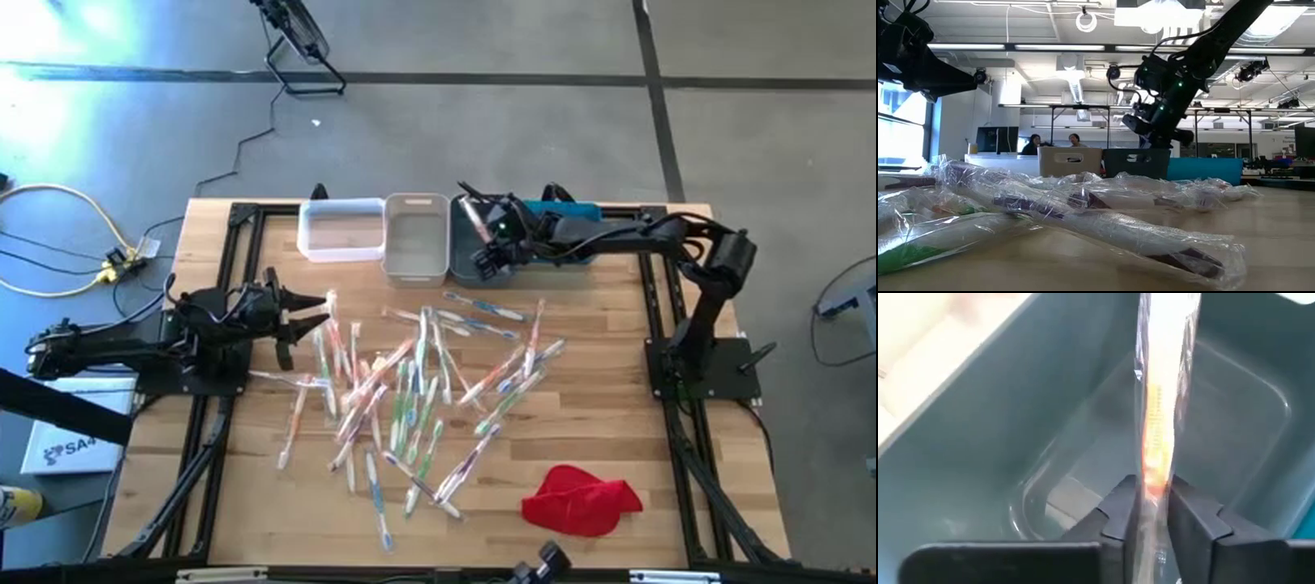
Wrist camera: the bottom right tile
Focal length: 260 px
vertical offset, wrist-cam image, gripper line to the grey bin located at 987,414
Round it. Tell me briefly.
A correction of 2 centimeters up.

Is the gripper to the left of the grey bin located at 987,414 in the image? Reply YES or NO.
NO.

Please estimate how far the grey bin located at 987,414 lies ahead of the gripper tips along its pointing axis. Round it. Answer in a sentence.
I'd say 2 centimeters.

